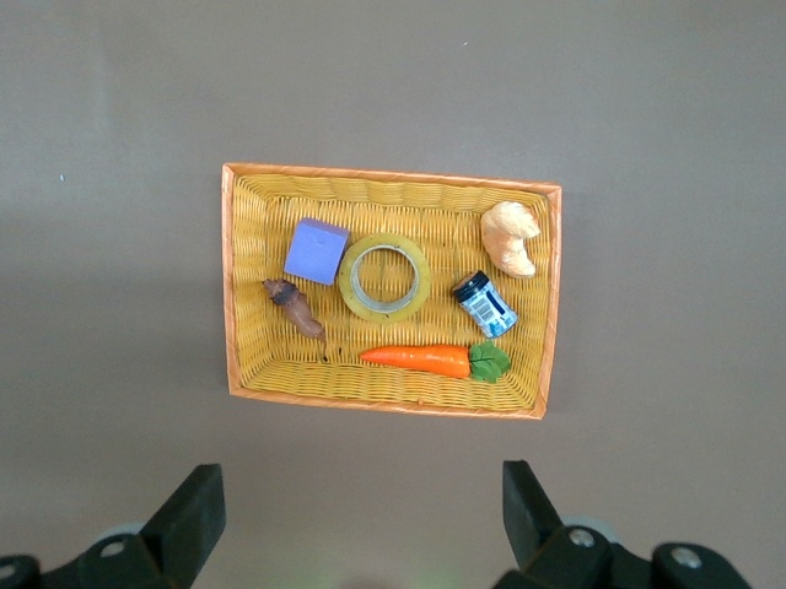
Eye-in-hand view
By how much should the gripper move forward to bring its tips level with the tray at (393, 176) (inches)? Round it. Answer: About 16in.
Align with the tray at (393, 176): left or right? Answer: Looks like right.
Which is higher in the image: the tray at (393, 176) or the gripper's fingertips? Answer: The tray at (393, 176) is higher in the image.
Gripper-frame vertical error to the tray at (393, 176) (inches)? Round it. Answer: Move the gripper 6in up.
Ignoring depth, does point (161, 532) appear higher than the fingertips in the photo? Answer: No.
